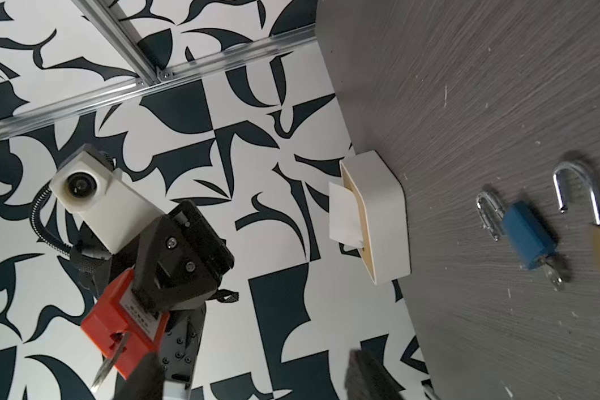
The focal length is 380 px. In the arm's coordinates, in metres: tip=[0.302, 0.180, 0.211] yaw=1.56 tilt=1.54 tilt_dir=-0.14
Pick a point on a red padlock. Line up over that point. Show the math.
Red padlock: pixel (116, 317)
Going straight down, the gripper lands: right of the picture
Offset right in the picture ≈ 0.041 m, ignoring height (the point only appears left of the landing spot because of the viewpoint)
Offset up in the picture ≈ -0.084 m
Picture right, in the arm's axes = (cos(yaw), sin(yaw)) = (cos(1.56), sin(1.56)) = (0.011, 1.000)
Picture up, in the arm's axes = (-sin(yaw), cos(yaw)) = (-1.000, 0.011)
Move = offset right × picture right + offset up × picture up = 0.041 × (0.011, 1.000) + (-0.084) × (-1.000, 0.011) = (0.084, 0.040) m
New position = tip + move = (0.302, 0.180) + (0.084, 0.040) = (0.386, 0.220) m
Length of the move = √(0.084² + 0.040²) = 0.093 m
Lined up before the move (within 0.02 m)? 0.093 ≥ 0.02, so no
